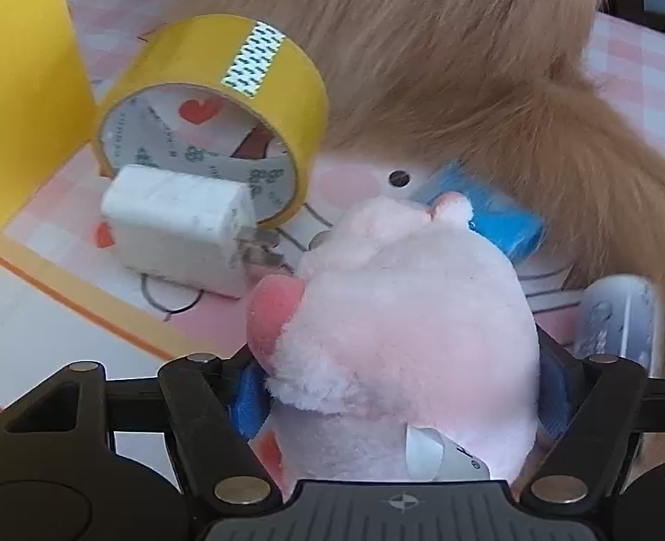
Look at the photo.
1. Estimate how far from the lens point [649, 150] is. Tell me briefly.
Roughly 197 millimeters.
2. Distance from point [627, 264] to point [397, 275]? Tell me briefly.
~115 millimeters
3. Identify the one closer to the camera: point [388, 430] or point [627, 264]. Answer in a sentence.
Point [388, 430] is closer.
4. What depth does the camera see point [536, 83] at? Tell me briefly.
225 millimeters, roughly.
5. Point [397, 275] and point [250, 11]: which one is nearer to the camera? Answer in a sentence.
That would be point [397, 275].
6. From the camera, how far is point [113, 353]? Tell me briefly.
Close to 193 millimeters.
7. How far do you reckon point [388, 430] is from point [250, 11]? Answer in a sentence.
The distance is about 183 millimeters.
